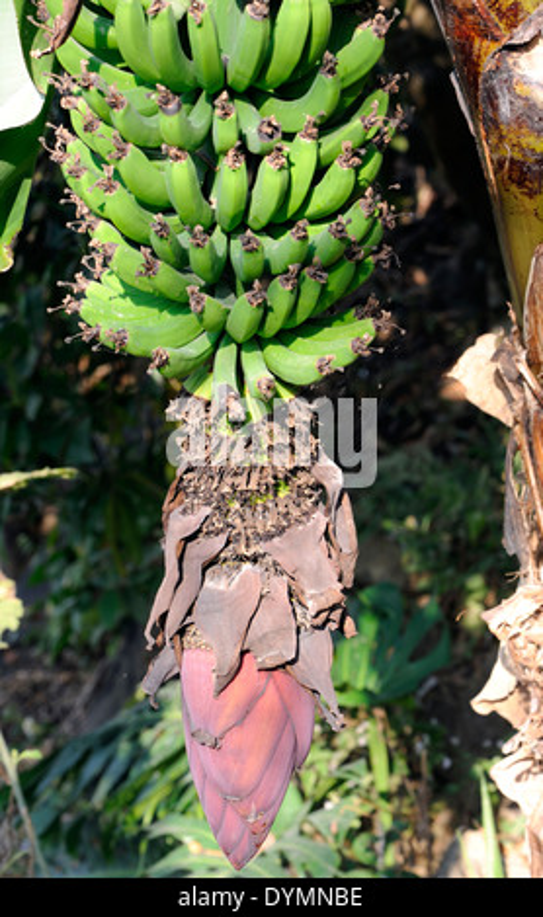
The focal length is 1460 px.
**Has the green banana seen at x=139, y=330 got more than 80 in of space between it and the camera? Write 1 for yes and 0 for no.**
0

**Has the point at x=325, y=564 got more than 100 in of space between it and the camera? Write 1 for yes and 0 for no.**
0

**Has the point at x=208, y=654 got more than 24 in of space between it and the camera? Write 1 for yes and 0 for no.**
1

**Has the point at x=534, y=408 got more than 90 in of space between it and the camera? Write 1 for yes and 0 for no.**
0

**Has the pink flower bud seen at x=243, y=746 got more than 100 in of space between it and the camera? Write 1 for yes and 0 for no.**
0

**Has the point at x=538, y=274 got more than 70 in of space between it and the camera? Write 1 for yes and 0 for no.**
0

